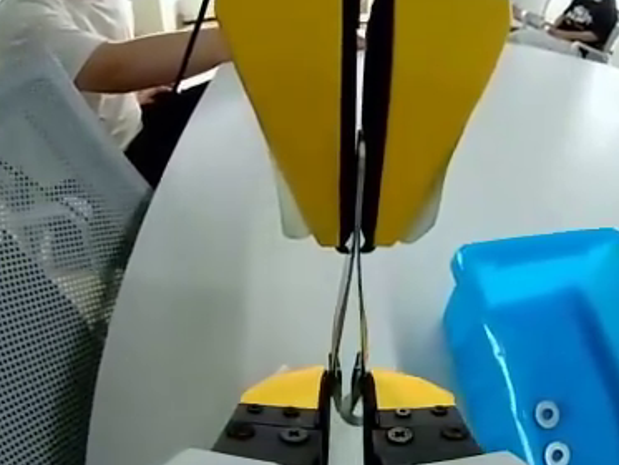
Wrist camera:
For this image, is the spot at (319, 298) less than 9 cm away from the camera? No.
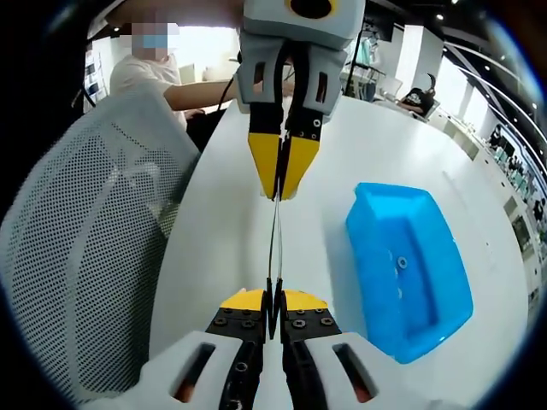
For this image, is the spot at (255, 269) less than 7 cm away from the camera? No.
